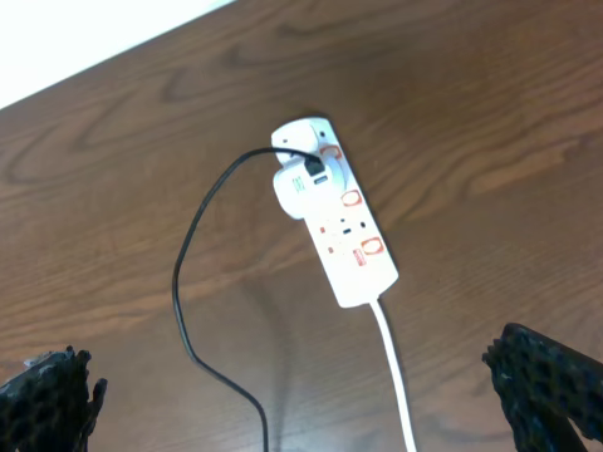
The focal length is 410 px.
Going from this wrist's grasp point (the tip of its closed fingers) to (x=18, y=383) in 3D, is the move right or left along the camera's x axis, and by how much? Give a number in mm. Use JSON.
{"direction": "left", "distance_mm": 47}

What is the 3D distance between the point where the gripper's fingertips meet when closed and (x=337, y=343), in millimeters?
339

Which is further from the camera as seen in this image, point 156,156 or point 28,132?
point 28,132

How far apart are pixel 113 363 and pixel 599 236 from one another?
20.53 inches

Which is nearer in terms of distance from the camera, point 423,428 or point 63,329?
point 423,428

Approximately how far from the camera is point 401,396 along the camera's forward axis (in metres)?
0.395

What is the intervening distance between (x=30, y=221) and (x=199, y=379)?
0.300 meters

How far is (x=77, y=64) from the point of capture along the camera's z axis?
526 mm

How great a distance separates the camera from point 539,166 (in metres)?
0.431

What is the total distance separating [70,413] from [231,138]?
425 millimetres

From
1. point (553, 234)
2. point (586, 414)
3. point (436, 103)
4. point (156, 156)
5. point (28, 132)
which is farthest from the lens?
point (28, 132)

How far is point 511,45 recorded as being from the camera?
18.15 inches

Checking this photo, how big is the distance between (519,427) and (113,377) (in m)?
0.456

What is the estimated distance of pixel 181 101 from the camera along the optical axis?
503mm

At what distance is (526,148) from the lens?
43.6cm

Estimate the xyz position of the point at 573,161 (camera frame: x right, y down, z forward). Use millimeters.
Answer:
(274, -66, 427)

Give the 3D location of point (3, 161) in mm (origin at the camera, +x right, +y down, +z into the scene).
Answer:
(-405, -88, 523)

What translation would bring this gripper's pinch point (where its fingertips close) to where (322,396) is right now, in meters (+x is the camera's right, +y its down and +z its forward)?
(0.027, 0.137, 0.317)

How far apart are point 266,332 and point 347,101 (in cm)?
27.5

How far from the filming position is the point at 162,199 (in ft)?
1.572

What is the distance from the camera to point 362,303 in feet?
1.327

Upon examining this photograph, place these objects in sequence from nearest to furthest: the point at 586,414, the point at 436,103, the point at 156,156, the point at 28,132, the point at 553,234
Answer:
the point at 586,414 → the point at 553,234 → the point at 436,103 → the point at 156,156 → the point at 28,132

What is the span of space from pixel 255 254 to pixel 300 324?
90 millimetres

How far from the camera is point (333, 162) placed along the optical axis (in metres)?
0.401

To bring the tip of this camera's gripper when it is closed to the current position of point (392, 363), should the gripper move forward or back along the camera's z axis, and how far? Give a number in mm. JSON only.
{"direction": "forward", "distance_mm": 308}

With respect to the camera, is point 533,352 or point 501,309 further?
point 501,309

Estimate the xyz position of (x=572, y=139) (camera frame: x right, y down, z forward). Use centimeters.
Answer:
(27.6, -8.8, 43.2)
